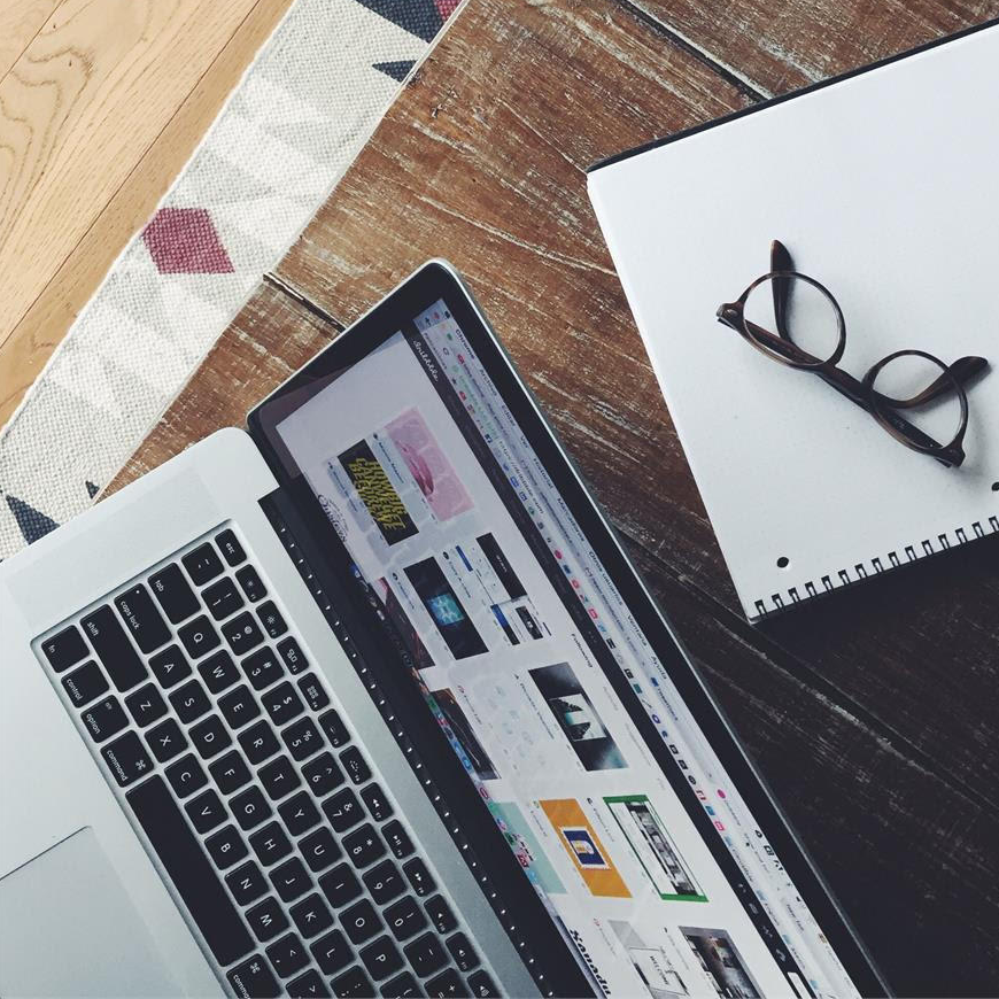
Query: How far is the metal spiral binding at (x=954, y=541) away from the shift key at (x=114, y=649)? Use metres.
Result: Looks like 0.412 m.
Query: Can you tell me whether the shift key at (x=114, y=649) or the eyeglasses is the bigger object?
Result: That would be the eyeglasses.
